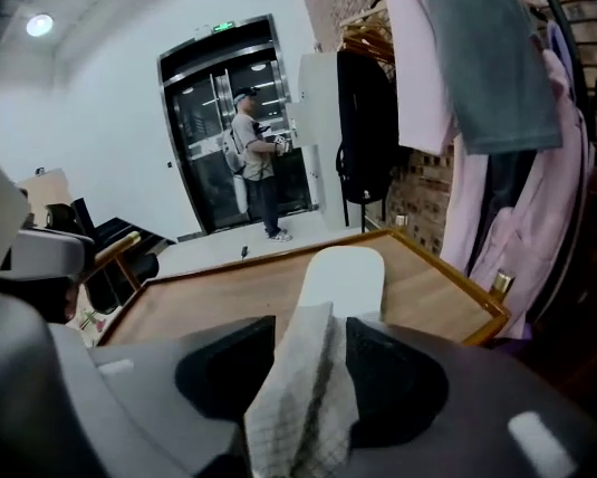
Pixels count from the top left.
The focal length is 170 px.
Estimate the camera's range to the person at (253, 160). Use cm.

Around 154.7 cm.

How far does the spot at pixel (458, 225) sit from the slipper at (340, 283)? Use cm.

Around 32.9 cm.

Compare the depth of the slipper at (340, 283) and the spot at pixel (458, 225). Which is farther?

The spot at pixel (458, 225).

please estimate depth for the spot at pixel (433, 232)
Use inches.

Around 31.0 in.

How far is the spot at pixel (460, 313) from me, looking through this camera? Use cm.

Around 14.4 cm.

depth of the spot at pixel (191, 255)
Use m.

Around 2.334 m.

